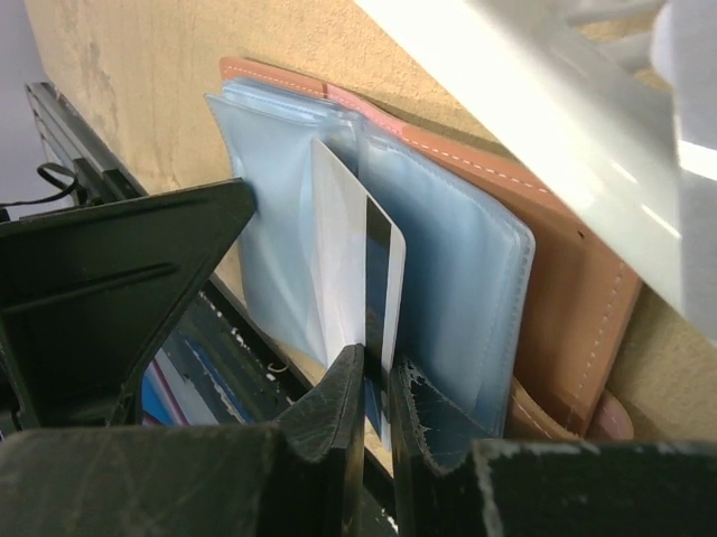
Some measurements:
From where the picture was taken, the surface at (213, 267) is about 172 mm away.
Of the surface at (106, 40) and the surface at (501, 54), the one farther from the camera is the surface at (106, 40).
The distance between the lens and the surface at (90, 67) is 360 mm.
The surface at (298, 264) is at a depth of 168 mm.
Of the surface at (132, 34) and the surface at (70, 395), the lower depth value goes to the surface at (70, 395).
